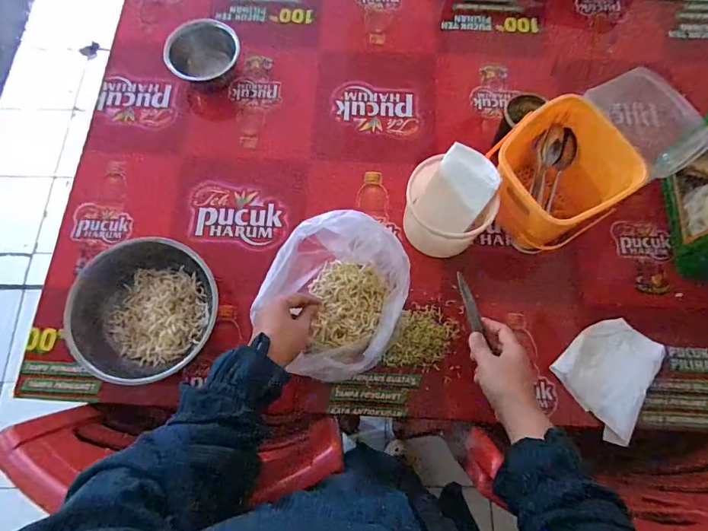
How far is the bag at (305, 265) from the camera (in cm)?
59.0
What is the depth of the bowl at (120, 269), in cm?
59.7
